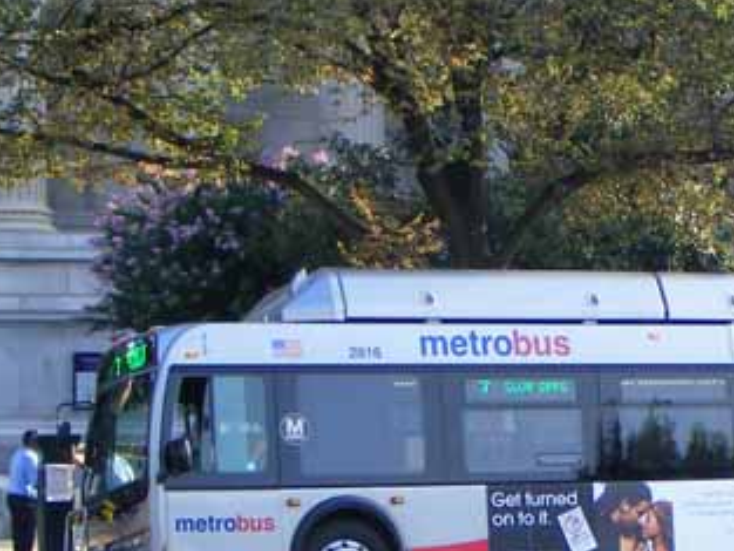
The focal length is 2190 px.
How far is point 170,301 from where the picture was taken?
36.6 meters

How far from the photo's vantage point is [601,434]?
67.8ft

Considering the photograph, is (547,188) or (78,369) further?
(78,369)

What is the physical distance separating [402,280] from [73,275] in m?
24.7

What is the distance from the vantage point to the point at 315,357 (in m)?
19.6

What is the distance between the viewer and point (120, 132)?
2417 cm

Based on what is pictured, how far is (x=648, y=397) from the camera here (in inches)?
821

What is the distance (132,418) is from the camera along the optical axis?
64.3ft

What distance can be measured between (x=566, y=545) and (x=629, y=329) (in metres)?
2.17

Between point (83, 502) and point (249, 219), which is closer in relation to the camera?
point (83, 502)

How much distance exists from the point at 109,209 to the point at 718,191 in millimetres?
16860

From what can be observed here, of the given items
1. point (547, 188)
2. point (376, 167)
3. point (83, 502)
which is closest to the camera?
point (83, 502)

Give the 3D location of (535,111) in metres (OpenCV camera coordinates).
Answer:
(1.79, -1.75, 23.25)

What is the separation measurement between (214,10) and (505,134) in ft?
11.6

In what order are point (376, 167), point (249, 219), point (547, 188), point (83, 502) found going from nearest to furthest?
point (83, 502), point (547, 188), point (376, 167), point (249, 219)

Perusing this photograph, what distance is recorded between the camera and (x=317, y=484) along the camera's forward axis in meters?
19.5

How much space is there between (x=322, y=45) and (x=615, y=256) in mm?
12187

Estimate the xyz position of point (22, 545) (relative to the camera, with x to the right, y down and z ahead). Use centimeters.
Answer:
(-358, 280, 2302)

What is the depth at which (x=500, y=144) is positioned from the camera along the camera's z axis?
81.8ft

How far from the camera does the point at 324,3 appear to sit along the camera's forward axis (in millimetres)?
21030

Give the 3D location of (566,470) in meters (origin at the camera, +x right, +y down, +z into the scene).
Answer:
(1.87, 1.83, 20.47)

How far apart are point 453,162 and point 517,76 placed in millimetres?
1163
